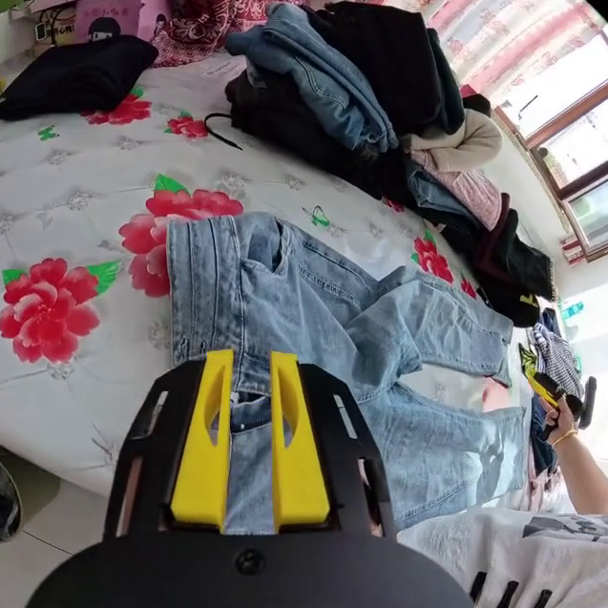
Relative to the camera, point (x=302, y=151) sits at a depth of 638 mm.
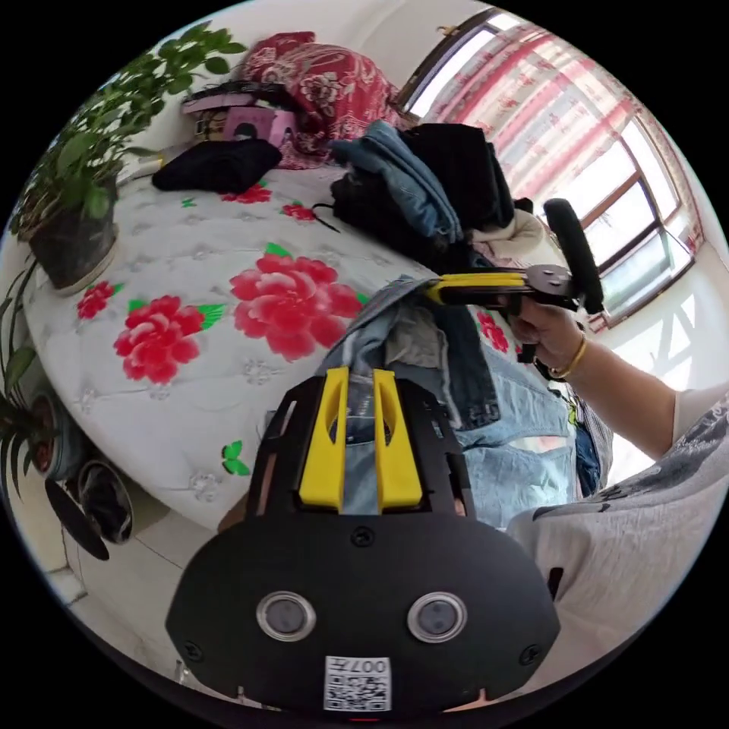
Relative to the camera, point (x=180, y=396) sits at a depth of 229 mm.
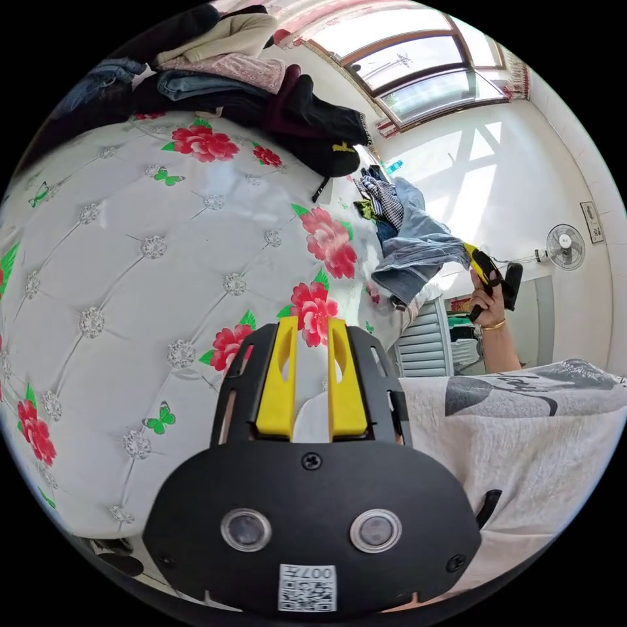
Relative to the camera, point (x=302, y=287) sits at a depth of 411 mm.
